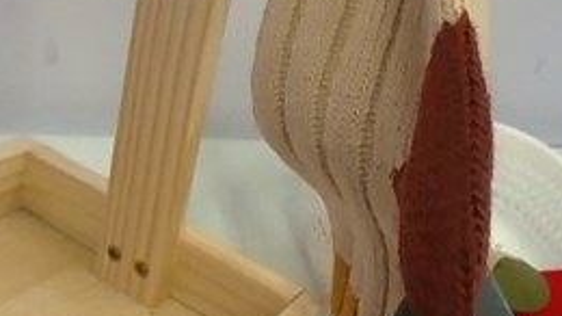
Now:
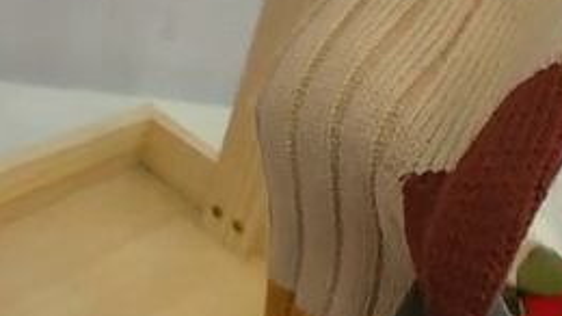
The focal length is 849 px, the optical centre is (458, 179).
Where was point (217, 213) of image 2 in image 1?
[114, 255]
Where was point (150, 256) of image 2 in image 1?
[33, 314]
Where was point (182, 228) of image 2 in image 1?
[75, 277]
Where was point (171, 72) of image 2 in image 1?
[63, 103]
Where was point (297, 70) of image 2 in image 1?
moved
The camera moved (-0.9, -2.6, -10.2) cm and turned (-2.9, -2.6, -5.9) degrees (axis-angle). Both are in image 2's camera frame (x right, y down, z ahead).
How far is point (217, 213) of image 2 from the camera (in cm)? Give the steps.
Match in image 1: (114, 255)
Lens distortion: small
Corrected for the turn = (114, 255) rotated by (2.9, 2.6, 5.9) degrees = (155, 178)
Disparity in x = 155 - 217 = -62 px
Pixels from centre = 155 - 458 = -303 px
Depth = (focal length * move right - pixels from centre * move ahead) / disparity = (849 * (-0.9) - (-303) * (-10.2)) / (-62) = (-764.1 - 3090.6) / (-62) = -3854.7 / (-62) = 62.2 cm
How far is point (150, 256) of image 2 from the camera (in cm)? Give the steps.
Match in image 1: (33, 314)
Lens distortion: small
Corrected for the turn = (33, 314) rotated by (2.9, 2.6, 5.9) degrees = (73, 227)
Disparity in x = 73 - 150 = -77 px
Pixels from centre = 73 - 458 = -385 px
Depth = (focal length * move right - pixels from centre * move ahead) / disparity = (849 * (-0.9) - (-385) * (-10.2)) / (-77) = (-764.1 - 3927) / (-77) = -4691.1 / (-77) = 60.9 cm
